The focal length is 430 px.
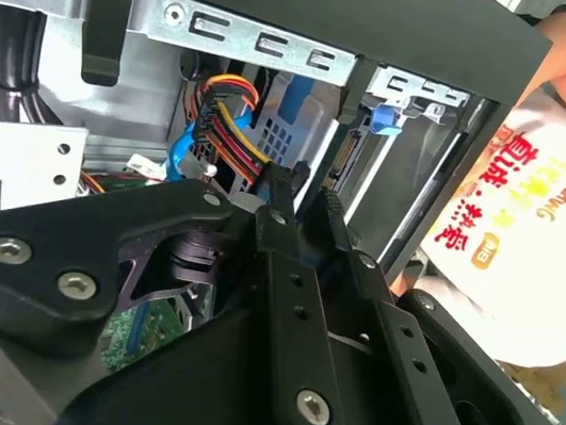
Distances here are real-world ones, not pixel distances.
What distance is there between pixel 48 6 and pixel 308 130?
0.138 meters

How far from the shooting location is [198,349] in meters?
0.071

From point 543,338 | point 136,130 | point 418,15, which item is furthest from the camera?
point 543,338

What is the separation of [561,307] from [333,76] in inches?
28.22

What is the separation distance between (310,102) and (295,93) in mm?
13

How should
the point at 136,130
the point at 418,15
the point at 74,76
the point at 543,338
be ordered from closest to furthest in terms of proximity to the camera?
1. the point at 418,15
2. the point at 74,76
3. the point at 136,130
4. the point at 543,338

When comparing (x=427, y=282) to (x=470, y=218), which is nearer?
(x=470, y=218)

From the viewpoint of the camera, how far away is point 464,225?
773 millimetres

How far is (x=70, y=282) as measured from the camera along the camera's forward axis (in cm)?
6.6

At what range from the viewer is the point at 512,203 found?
2.358 feet

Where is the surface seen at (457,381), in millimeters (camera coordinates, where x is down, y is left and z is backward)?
(41, -42, -101)

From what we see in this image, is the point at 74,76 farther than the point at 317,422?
Yes

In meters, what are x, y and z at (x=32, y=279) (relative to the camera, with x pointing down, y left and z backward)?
(0.010, 0.039, -0.063)

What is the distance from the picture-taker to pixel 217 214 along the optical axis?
10.8 cm

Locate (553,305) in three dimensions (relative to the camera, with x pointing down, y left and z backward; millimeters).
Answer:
(151, -439, -693)

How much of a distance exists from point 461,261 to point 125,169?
0.656 meters

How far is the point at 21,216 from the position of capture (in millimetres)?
73

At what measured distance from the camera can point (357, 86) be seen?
16.1cm

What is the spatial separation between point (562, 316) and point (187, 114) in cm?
69.4

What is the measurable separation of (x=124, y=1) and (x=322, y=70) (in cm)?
7.0

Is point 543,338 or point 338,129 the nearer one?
point 338,129

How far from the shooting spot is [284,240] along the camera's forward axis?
0.365 feet

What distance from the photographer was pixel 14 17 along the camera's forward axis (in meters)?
0.107
